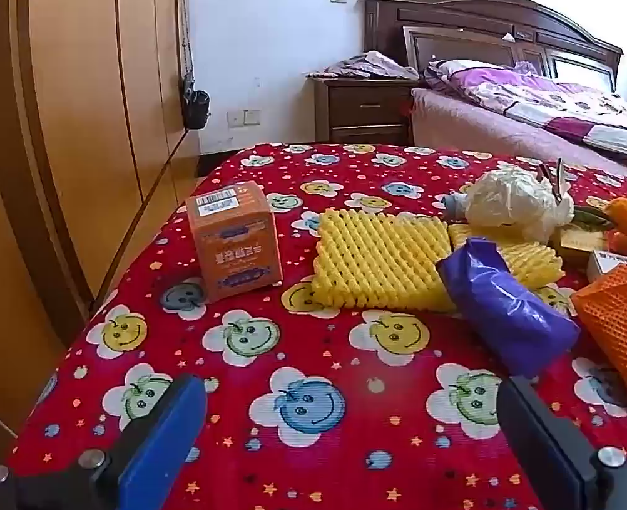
What's the distance to the purple bag from the camera position? Reply in plain English.
The z-distance from the camera to the purple bag is 155 millimeters.
Give a pixel on an orange carton, and its distance along the optical axis in millimetres.
column 236, row 242, 200 millimeters
Where in the image can you see a red smiley-face cloth?
column 358, row 483
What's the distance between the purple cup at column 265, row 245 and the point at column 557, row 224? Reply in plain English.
I don't see a purple cup.
